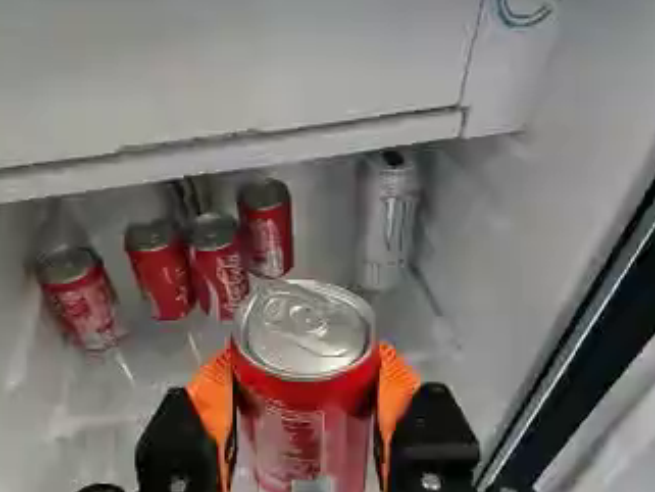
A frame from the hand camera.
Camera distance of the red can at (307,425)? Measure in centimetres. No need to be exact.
17 centimetres

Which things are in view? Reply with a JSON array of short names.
["red soda cans", "white cylindrical object", "gripper with orange and black fingers", "white fridge interior"]

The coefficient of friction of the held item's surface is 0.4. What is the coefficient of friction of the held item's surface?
The coefficient of friction of its surface is 0.4.

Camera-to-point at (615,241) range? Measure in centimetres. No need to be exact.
29 centimetres

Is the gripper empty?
No, it isn't.

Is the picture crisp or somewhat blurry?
Somewhat blurry

